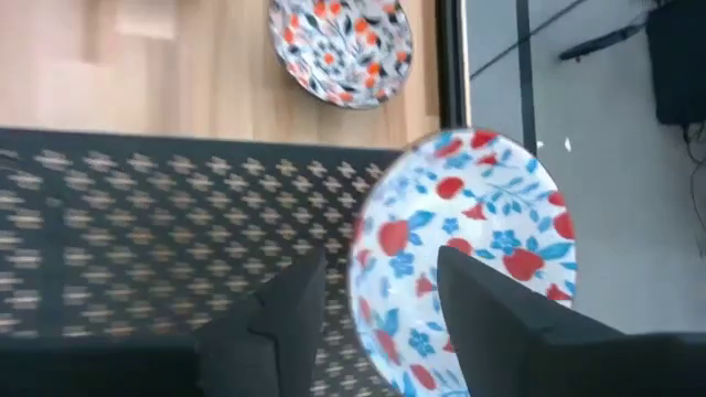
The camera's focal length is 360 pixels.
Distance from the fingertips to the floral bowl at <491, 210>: ten centimetres.
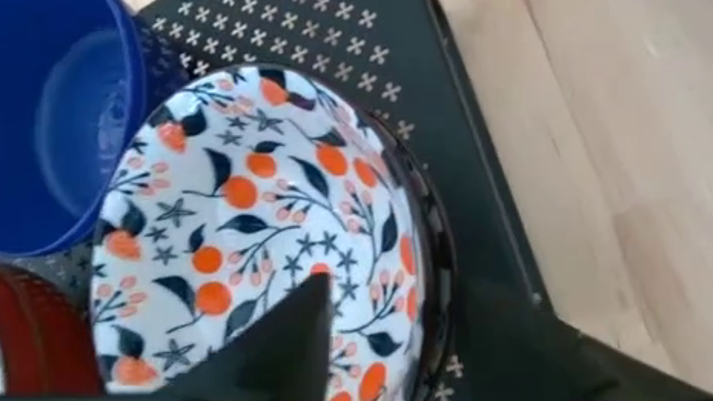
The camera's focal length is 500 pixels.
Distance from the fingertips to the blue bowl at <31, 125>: twenty-two centimetres.
